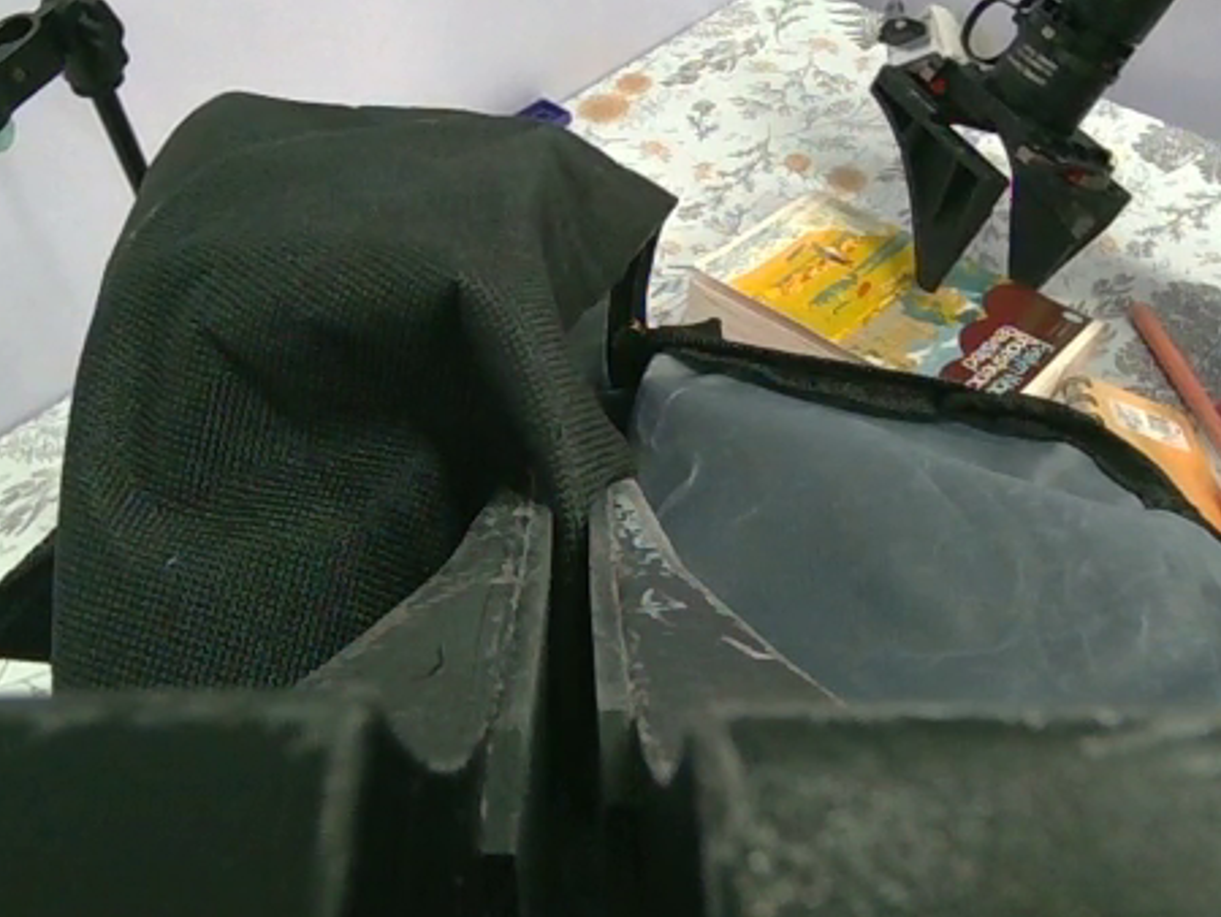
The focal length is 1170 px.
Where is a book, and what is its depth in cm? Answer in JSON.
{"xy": [804, 286], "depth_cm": 66.4}
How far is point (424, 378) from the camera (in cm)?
14.0
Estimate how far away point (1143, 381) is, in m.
0.670
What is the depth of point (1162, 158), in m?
0.815
